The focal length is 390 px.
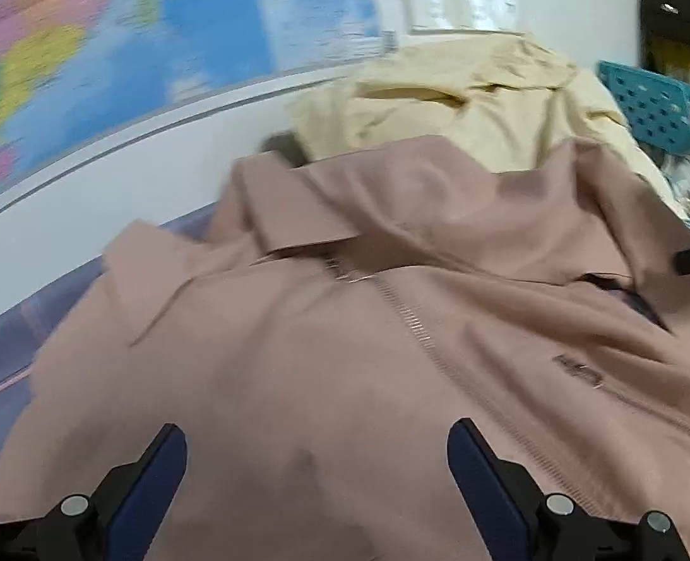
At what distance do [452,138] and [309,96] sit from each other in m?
0.131

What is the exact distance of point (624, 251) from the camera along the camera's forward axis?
250 millimetres

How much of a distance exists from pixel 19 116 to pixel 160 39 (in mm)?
140

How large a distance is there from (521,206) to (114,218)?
13.79 inches

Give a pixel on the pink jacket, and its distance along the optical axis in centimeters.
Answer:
[377,369], 20.5 centimeters

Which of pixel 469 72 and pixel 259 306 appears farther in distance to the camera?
pixel 469 72

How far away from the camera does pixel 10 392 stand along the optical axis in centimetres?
23.6

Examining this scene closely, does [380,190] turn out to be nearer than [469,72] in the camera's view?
Yes

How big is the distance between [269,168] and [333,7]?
195mm

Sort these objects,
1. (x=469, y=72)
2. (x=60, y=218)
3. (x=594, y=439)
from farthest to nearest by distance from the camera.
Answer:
(x=469, y=72) > (x=60, y=218) > (x=594, y=439)

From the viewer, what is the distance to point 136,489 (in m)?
0.068

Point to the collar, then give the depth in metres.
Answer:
[289,224], 0.306 metres

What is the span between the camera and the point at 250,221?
0.333m

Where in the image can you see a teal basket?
(652, 107)

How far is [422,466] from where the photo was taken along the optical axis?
0.166 m

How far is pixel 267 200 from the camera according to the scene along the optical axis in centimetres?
31.8

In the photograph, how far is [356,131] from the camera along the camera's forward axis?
322mm

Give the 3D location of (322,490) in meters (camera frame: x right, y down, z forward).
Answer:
(-0.009, 0.093, 0.154)

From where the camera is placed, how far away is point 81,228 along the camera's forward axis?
29.9 centimetres

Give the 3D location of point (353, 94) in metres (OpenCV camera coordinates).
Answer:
(0.010, -0.165, 0.317)

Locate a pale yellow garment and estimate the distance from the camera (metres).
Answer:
[478, 104], 0.344 metres
